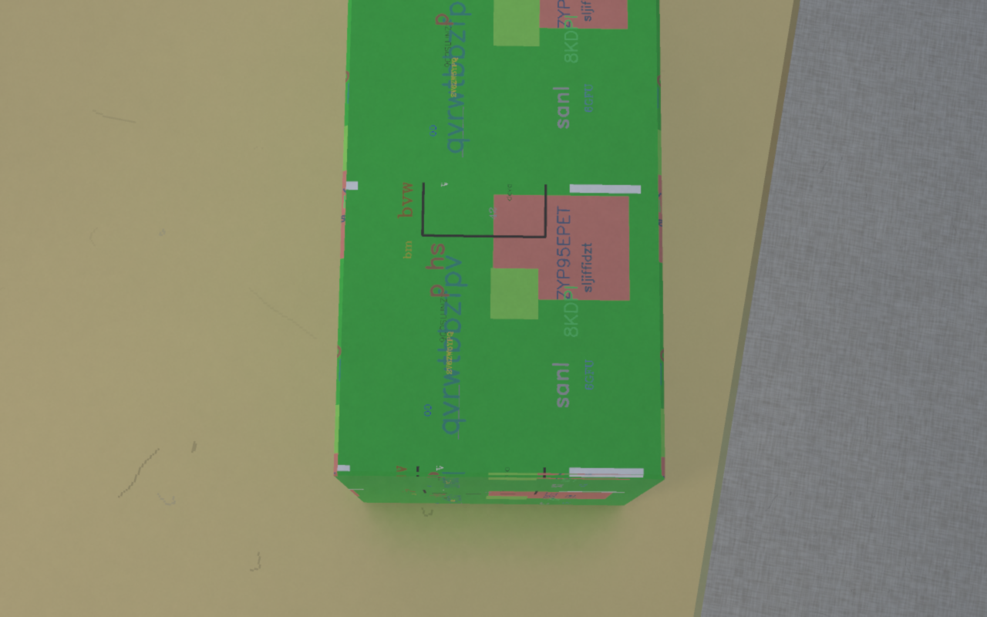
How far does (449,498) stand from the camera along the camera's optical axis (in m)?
0.340

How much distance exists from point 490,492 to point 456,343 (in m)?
0.048

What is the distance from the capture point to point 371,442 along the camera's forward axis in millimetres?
281

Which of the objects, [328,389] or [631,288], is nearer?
[631,288]

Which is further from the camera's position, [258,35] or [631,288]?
[258,35]

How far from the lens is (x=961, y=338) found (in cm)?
119.5

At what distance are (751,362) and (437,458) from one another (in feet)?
3.065

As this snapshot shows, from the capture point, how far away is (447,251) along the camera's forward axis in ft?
0.944

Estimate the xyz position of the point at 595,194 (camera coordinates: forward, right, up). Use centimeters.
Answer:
(29.0, 2.0, 2.2)

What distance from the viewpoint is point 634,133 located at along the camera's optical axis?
293 mm

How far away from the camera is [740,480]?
46.12 inches

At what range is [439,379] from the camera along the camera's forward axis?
0.283 m

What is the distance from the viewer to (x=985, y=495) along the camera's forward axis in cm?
117.1

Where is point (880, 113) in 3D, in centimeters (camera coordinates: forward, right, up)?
(123.0, 31.8, 16.0)

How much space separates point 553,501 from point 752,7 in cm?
13.7

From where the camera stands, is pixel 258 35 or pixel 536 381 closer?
pixel 536 381

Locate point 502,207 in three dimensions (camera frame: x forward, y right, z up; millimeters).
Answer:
(290, 2, 19)

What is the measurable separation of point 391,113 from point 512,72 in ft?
0.083

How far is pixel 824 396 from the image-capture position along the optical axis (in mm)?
1185

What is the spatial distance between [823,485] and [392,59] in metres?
0.938

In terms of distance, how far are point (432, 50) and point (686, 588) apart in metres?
0.144
